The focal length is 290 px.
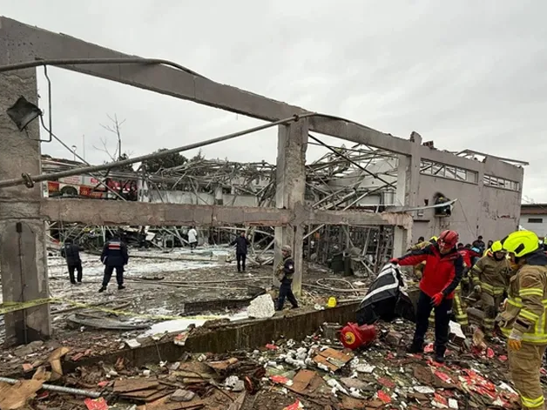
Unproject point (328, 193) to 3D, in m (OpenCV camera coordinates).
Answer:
(2.45, -0.49, 12.60)

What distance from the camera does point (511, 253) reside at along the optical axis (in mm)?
3047

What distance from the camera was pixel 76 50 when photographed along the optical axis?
4874 mm

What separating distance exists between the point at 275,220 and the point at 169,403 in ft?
14.0

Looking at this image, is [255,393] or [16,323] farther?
[16,323]

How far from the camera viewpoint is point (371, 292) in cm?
446

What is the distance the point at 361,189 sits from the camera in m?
11.9

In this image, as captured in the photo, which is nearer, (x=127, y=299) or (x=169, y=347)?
(x=169, y=347)

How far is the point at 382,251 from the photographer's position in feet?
34.9

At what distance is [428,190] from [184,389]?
9.30m

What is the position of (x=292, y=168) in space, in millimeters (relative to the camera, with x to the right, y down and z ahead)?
(479, -873, 7009)

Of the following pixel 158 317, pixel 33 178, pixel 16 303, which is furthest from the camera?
pixel 158 317

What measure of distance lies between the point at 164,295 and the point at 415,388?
21.6 ft

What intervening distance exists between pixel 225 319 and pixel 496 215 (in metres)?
13.0

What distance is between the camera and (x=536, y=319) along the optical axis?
2.71 meters

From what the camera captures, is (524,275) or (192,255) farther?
(192,255)

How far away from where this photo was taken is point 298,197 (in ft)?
23.3

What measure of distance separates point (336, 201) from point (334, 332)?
769cm

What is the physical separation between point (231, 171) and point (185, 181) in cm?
289

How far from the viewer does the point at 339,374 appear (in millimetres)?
3595

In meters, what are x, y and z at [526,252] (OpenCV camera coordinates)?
(2.77, 0.51, 2.95)

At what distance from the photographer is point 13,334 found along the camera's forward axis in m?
4.74

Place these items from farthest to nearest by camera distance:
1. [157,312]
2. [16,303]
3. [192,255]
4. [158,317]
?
1. [192,255]
2. [157,312]
3. [158,317]
4. [16,303]
